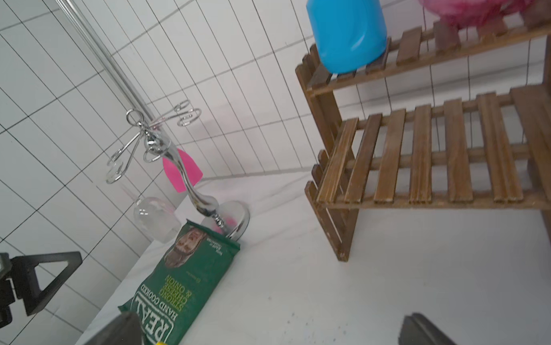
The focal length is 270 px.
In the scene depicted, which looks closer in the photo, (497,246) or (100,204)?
(497,246)

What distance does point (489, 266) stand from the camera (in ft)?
1.250

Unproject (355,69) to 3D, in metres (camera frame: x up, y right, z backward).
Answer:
(0.136, 0.112, -0.383)

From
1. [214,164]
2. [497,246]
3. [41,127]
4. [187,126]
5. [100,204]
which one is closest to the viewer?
[497,246]

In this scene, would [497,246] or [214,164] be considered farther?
[214,164]

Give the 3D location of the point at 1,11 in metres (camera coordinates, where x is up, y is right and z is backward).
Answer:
(0.360, -0.659, -0.632)

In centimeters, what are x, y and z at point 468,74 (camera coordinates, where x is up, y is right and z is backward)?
(16.3, 34.4, -48.5)

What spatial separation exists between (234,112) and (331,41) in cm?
45.2

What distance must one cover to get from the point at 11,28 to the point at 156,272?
2.164 feet

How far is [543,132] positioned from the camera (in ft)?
1.062

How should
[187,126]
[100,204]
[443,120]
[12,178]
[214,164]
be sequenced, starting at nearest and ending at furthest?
[443,120]
[12,178]
[100,204]
[187,126]
[214,164]

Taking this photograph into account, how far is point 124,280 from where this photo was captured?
74.8cm

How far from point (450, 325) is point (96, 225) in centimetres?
86.0

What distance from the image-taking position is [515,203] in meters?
0.284

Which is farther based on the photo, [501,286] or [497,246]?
[497,246]

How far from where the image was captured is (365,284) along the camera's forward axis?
1.442 feet

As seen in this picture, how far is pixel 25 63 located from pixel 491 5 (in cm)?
94.4

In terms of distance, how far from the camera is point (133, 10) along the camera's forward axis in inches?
27.01

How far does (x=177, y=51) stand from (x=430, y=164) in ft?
2.166

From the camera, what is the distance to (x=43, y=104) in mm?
688

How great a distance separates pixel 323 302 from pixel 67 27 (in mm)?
934

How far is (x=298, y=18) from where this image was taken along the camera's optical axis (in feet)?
1.806

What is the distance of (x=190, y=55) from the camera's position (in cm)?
70.7
